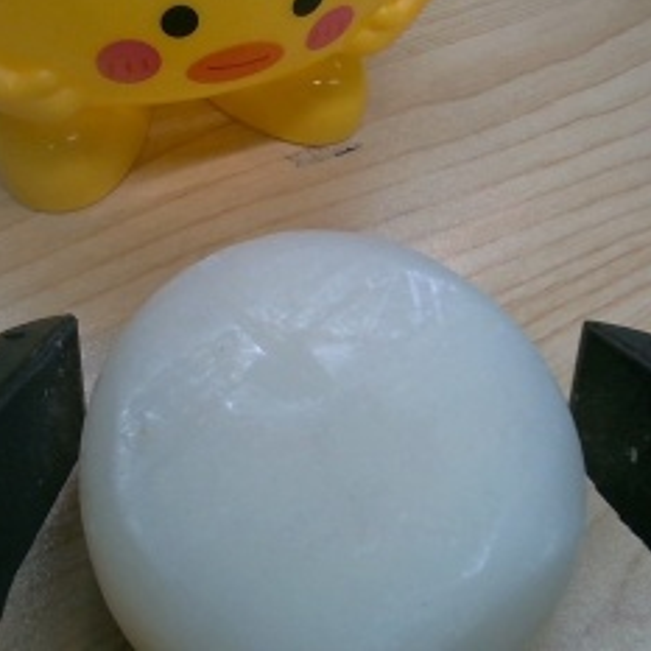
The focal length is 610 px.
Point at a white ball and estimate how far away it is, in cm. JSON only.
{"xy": [333, 490], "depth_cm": 6.9}
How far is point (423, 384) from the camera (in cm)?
7.4
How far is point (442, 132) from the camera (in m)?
0.152
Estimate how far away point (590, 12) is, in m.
0.184
